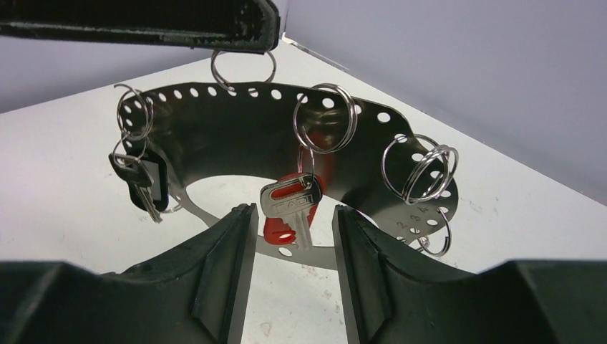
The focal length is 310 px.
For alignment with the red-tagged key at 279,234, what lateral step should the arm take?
Left: 7 millimeters.
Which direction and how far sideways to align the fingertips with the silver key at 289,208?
Left: 2 millimeters.
